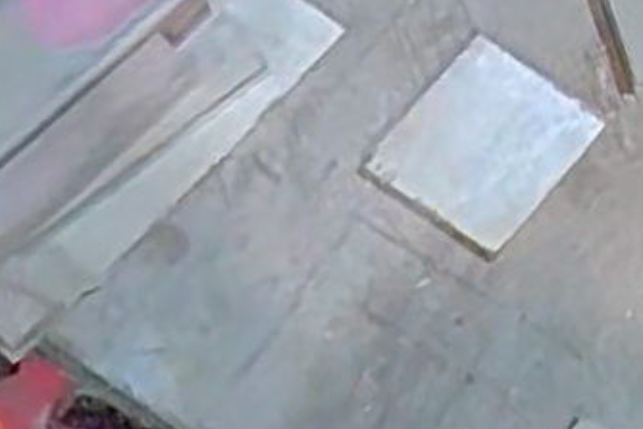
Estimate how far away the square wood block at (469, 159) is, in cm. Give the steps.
Opposite edges: (543, 75), (425, 214)
Real size ≈ 8.2 cm
Apparent size = √((543 − 425)² + (214 − 75)²) = 182 px
Focal length ≈ 1180 px
Depth = focal length × real size / apparent size = 1180 × 8.2 / 182 = 53.2 cm
